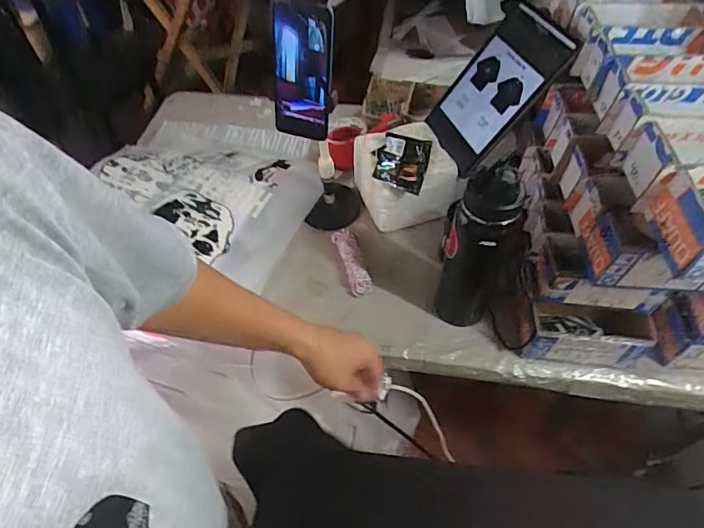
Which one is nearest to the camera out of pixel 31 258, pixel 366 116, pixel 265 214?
pixel 31 258

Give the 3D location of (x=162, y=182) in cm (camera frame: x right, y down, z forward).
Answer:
(-32.9, -14.2, 83.4)

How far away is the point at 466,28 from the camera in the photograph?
1490 mm

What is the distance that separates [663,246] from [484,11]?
1119 millimetres

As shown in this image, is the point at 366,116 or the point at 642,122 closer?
the point at 642,122

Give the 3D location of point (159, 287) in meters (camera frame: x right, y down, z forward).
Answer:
(-0.167, 0.020, 0.416)

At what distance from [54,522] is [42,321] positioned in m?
0.085

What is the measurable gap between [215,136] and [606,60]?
0.753 m

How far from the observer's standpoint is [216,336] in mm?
514

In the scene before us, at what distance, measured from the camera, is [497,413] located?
1.307 meters

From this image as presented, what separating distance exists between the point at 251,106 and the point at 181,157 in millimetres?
246

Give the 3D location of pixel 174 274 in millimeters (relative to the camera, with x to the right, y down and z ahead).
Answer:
(-158, 10, 426)

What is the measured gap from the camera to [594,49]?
634mm

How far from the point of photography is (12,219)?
0.707 ft

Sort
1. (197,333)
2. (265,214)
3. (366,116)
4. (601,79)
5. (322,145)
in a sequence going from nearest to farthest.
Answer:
(197,333)
(601,79)
(322,145)
(265,214)
(366,116)

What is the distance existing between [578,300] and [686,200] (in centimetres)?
21.5

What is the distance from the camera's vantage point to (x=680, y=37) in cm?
64.4

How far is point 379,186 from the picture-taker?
78.2 centimetres

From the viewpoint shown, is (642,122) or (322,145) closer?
(642,122)

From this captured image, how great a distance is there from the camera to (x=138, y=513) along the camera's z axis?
0.263 m

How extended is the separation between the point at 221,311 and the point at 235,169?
1.463ft

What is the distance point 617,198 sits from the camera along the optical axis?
640mm
